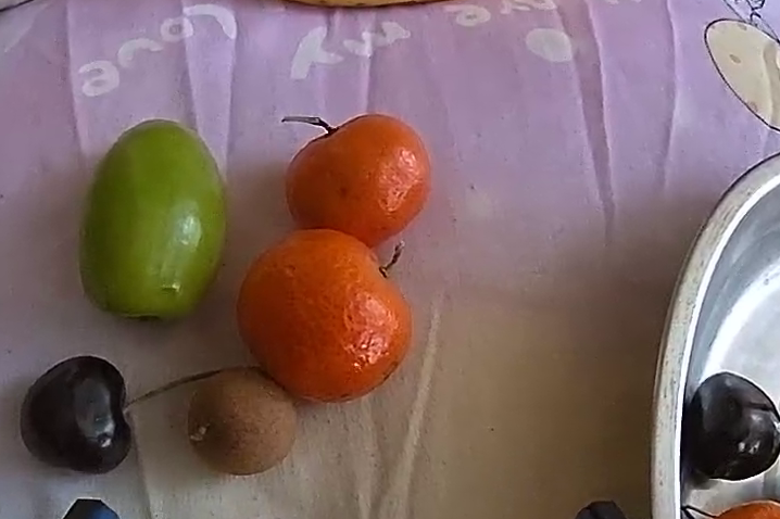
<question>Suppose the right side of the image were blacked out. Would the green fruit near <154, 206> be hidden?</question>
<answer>no</answer>
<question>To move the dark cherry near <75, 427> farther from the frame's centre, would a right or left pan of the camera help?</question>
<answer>right</answer>
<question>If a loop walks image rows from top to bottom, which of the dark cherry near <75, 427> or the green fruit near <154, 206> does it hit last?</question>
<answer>the dark cherry</answer>
